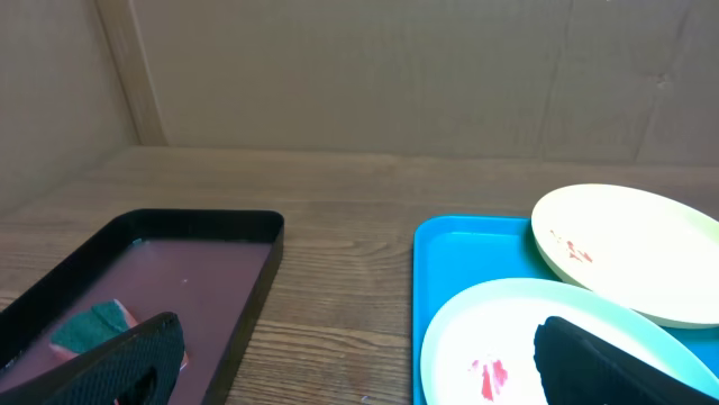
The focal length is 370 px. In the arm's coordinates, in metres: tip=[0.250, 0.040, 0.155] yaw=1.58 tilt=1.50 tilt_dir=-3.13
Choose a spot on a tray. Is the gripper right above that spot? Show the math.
Tray: pixel (473, 249)
Where the gripper would land: below the picture
Gap right in the picture: about 0.117 m
Gap up in the picture: about 0.242 m
Picture right, in the arm's axes = (cos(yaw), sin(yaw)) = (cos(1.58), sin(1.58)) = (-0.009, 1.000)
Picture up, in the arm's axes = (-sin(yaw), cos(yaw)) = (-1.000, -0.009)
Move = gap right * picture right + gap up * picture up = 0.117 * (-0.009, 1.000) + 0.242 * (-1.000, -0.009) = (-0.243, 0.115) m
Target = tip + move = (0.250, 0.040) + (-0.243, 0.115) = (0.007, 0.155) m
Distance to move = sqrt((-0.243)^2 + 0.115^2) = 0.269 m
Lined up (within 0.02 m)? 0.269 >= 0.02, so no
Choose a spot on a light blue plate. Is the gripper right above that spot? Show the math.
Light blue plate: pixel (667, 350)
Where the gripper would land: below the picture
Gap right in the picture: about 0.212 m
Gap up in the picture: about 0.100 m
Picture right, in the arm's axes = (cos(yaw), sin(yaw)) = (cos(1.58), sin(1.58)) = (-0.009, 1.000)
Picture up, in the arm's axes = (-sin(yaw), cos(yaw)) = (-1.000, -0.009)
Move = gap right * picture right + gap up * picture up = 0.212 * (-0.009, 1.000) + 0.100 * (-1.000, -0.009) = (-0.102, 0.211) m
Target = tip + move = (0.250, 0.040) + (-0.102, 0.211) = (0.148, 0.251) m
Distance to move = sqrt((-0.102)^2 + 0.211^2) = 0.234 m
Lined up (within 0.02 m)? 0.234 >= 0.02, so no
